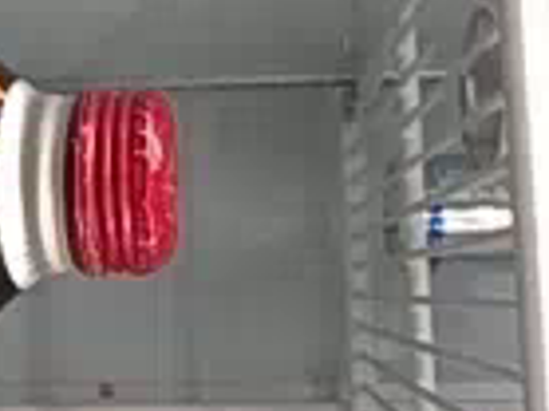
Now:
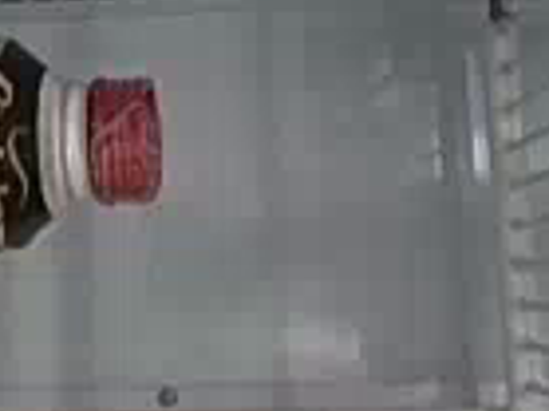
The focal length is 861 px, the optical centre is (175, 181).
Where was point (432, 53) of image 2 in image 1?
[306, 136]
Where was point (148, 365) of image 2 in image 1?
[94, 366]
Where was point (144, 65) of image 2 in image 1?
hidden
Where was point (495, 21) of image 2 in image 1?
[346, 115]
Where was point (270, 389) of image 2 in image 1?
[182, 387]
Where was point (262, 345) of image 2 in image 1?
[176, 354]
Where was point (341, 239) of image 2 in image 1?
[236, 275]
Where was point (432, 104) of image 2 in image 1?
[306, 174]
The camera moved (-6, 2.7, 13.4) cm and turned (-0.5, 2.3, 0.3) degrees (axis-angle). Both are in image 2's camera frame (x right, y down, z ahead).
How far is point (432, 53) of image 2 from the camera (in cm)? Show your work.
In image 1: (306, 136)
Lens distortion: small
With the camera's turn undone = (306, 136) rotated by (0.5, -2.3, -0.3) degrees = (271, 128)
Parallax in x = 271 - 432 = -161 px
Pixels from centre = 271 - 175 = 96 px
Depth = (focal length · move right - pixels from centre · move ahead) / parallax = (861 · (-6) - 96 · 13.4) / (-161) = (-5166 - 1286.4) / (-161) = -6452.4 / (-161) = 40.1 cm
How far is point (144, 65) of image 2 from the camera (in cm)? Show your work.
In image 1: hidden, so can't triangulate
Estimated depth ≈ 40.3 cm
